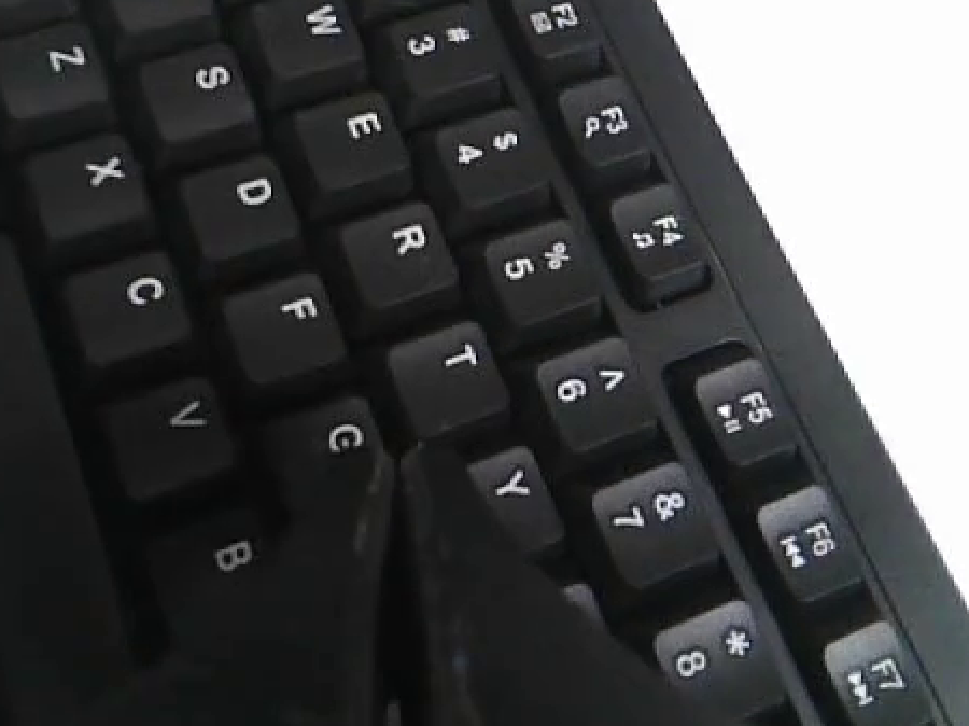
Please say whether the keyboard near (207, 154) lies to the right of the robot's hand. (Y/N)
N
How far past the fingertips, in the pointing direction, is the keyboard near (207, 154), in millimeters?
The remaining forward travel before the fingers are even with the keyboard near (207, 154) is 51 millimeters.
